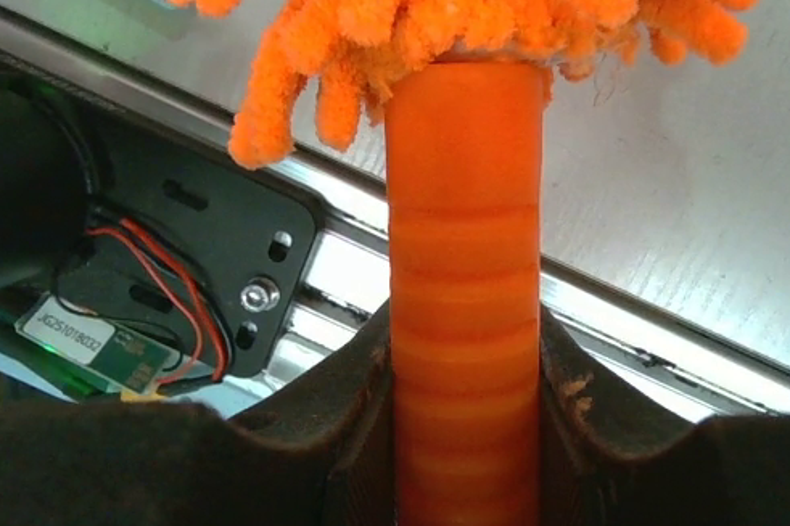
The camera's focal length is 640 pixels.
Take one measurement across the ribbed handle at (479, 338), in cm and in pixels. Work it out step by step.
Physical span ≈ 2.2 cm
Edges: (393, 338), (538, 338)
Span in the image = 538 − 393 = 145 px
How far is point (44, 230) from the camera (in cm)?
18.8
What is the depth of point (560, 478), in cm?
7.7
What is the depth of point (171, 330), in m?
0.219
